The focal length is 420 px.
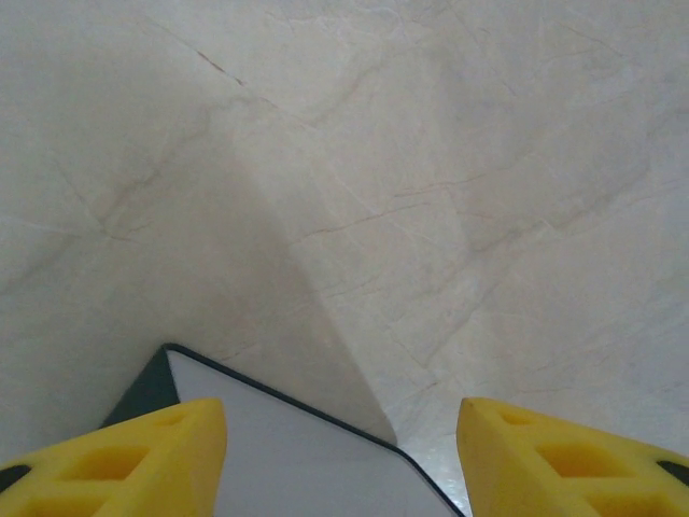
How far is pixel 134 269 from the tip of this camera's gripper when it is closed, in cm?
10.1

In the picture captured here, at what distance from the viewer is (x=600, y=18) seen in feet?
0.704

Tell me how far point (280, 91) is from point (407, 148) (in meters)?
0.062

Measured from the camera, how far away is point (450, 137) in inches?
7.71

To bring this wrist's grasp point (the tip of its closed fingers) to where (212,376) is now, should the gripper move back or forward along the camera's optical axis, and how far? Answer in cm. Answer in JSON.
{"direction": "forward", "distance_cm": 8.0}

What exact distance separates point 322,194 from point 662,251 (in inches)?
11.52

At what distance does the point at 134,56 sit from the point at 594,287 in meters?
0.303

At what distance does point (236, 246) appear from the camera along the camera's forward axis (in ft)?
0.547

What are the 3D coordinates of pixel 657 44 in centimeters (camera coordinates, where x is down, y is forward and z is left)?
(-12.4, 24.1, -18.3)

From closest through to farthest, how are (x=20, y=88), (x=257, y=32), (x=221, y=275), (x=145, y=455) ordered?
(x=145, y=455)
(x=20, y=88)
(x=257, y=32)
(x=221, y=275)

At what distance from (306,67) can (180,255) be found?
85 millimetres

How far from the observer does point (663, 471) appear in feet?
0.200

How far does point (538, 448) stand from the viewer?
69mm

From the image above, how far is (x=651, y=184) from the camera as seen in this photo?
0.284 meters

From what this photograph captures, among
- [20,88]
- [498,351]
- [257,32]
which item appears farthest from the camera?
[498,351]

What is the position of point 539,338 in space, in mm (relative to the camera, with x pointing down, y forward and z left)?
(53, 282, -135)

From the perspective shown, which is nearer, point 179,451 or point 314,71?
point 179,451

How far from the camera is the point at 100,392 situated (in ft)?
0.528

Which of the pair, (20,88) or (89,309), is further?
(89,309)

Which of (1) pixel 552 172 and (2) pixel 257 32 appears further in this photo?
(1) pixel 552 172

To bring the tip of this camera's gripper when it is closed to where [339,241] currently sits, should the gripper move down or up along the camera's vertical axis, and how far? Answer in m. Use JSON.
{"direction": "up", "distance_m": 0.043}

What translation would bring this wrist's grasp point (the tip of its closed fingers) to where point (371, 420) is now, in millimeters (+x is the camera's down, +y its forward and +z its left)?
(54, 141, -18)

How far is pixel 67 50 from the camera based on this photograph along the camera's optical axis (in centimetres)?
12.4

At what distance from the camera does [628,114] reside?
0.816 ft

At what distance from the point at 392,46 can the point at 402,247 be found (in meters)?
0.087

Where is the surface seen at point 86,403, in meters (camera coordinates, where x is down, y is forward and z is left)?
(0.055, 0.160, 0.096)

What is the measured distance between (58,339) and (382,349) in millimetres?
143
